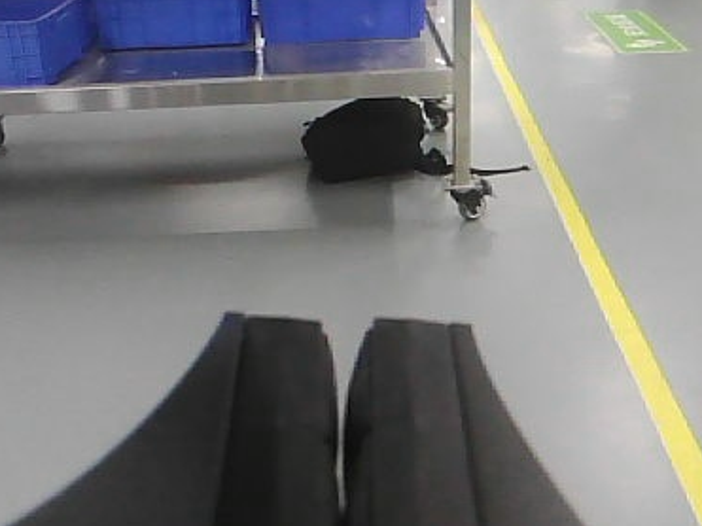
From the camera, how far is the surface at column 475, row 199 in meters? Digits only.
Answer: 2.24
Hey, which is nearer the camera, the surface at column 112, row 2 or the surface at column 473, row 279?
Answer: surface at column 473, row 279
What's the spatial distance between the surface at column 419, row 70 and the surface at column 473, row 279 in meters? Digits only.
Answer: 0.50
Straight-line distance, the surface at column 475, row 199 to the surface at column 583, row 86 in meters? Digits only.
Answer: 1.19
